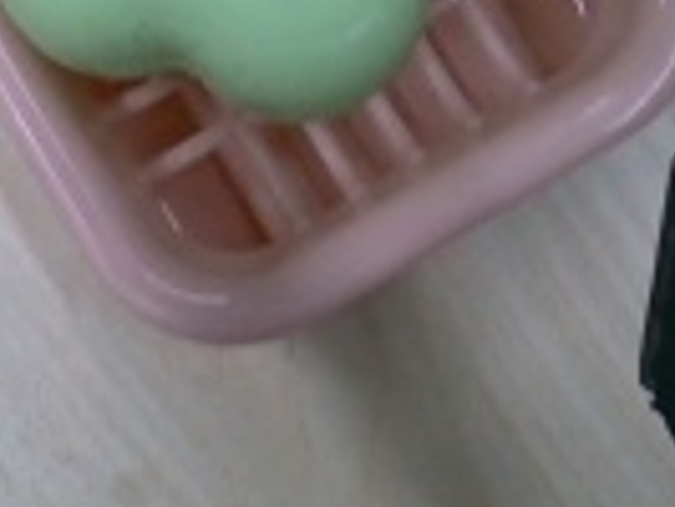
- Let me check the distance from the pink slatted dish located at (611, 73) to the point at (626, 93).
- Roughly 0.3 centimetres in a straight line.
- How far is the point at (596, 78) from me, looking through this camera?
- About 13.5 centimetres from the camera.
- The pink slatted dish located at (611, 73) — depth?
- Estimated at 13.5 centimetres.
